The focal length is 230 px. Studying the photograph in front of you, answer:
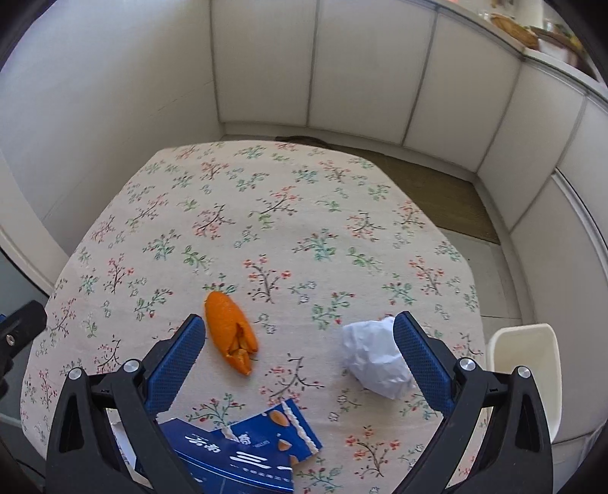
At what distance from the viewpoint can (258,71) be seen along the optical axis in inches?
27.23

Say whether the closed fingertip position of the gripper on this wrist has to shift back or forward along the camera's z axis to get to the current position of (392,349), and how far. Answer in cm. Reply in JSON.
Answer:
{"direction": "forward", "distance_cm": 2.8}

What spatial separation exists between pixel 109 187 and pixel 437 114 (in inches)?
43.90

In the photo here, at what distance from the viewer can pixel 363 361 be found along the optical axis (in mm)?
165

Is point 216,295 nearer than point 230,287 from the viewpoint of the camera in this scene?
Yes

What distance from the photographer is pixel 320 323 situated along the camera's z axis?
0.227m

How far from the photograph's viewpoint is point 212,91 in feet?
2.473

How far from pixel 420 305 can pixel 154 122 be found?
0.774 m

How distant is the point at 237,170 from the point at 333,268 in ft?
0.720

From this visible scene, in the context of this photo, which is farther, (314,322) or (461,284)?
(461,284)

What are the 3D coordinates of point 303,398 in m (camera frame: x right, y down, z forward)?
(0.004, 0.132, 0.181)

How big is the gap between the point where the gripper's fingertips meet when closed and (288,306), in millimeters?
109

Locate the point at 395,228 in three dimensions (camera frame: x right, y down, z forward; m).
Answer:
(0.137, -0.033, 0.313)

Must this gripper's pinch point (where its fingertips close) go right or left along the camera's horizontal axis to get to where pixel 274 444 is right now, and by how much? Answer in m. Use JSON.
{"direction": "left", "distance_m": 0.021}

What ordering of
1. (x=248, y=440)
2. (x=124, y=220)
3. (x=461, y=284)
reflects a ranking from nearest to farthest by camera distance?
(x=248, y=440) < (x=461, y=284) < (x=124, y=220)

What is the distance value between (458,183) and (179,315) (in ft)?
3.757

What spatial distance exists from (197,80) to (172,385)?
94.4 centimetres

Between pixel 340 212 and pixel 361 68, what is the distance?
692mm

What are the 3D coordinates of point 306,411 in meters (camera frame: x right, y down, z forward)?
(0.006, 0.143, 0.174)

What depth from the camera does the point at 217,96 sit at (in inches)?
31.39

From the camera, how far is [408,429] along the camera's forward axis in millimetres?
160

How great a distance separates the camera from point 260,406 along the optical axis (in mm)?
175

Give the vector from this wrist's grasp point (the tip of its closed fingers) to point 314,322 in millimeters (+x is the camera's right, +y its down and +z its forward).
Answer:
(14, 34, 98)

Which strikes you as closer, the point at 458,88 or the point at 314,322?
the point at 314,322

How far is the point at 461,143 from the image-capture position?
742 mm

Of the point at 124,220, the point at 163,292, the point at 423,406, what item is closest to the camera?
the point at 423,406

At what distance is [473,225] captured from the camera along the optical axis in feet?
2.376
